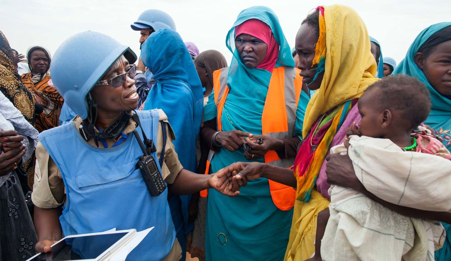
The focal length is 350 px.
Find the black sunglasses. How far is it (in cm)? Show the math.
Pixel: (119, 78)
Endpoints: (94, 85), (135, 71)
Span in pixels = sqrt((135 - 94)^2 + (85 - 71)^2) = 43 px
Real span: about 13.5 cm
Depth = focal length * real span / span in pixels = 350 * 13.5 / 43 = 109.9 cm
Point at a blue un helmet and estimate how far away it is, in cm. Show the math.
Pixel: (84, 66)
Endpoints: (61, 95), (108, 36)
Span in pixels = sqrt((108 - 61)^2 + (95 - 36)^2) = 75 px
Real span: about 21.8 cm
Depth = focal length * real span / span in pixels = 350 * 21.8 / 75 = 101.7 cm
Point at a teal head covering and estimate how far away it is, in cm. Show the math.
Pixel: (250, 77)
Endpoints: (235, 128), (268, 8)
Span in pixels = sqrt((268 - 235)^2 + (128 - 8)^2) = 124 px
Real span: about 57.5 cm
Depth = focal length * real span / span in pixels = 350 * 57.5 / 124 = 162.3 cm
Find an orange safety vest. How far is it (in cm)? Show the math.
Pixel: (270, 122)
Endpoints: (274, 68), (280, 208)
Span in pixels = sqrt((280 - 274)^2 + (208 - 68)^2) = 140 px
Real span: about 61.1 cm
Depth = focal length * real span / span in pixels = 350 * 61.1 / 140 = 152.8 cm
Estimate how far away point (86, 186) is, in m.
0.993
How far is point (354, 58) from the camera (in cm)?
105.6
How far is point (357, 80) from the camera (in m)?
1.036
